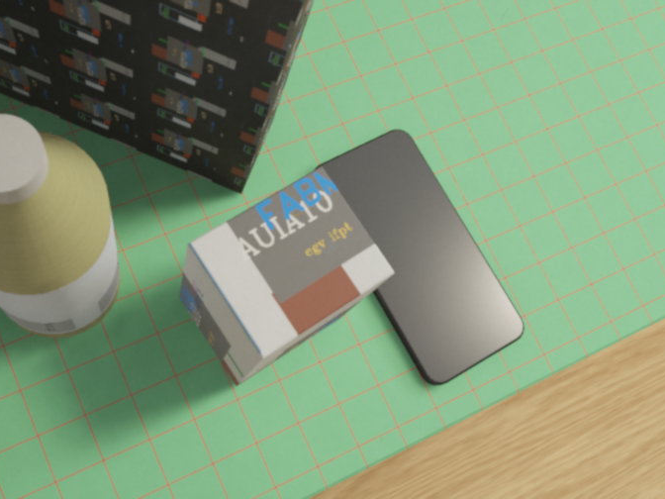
viewer distance to point (x=474, y=285):
512 mm
the phone @ (x=427, y=259) camera range:
510 mm
distance from camera to the bottle @ (x=32, y=225):
309 mm
